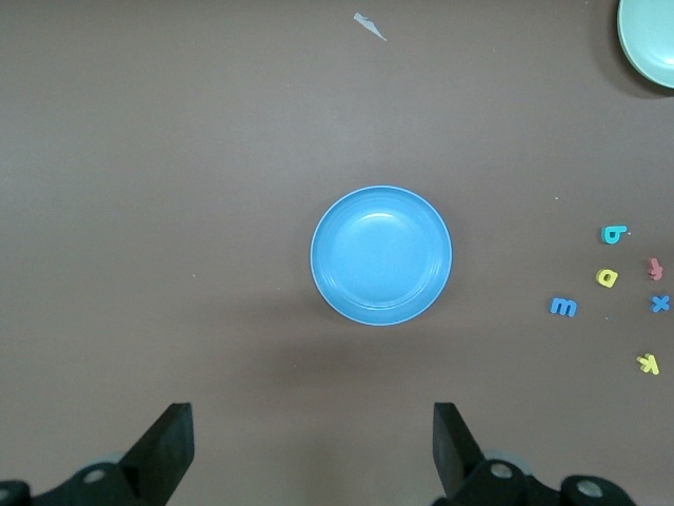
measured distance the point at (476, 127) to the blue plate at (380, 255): 226 mm
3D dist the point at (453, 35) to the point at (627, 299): 460 mm
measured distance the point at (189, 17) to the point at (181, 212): 269 mm
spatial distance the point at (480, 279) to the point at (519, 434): 256 mm
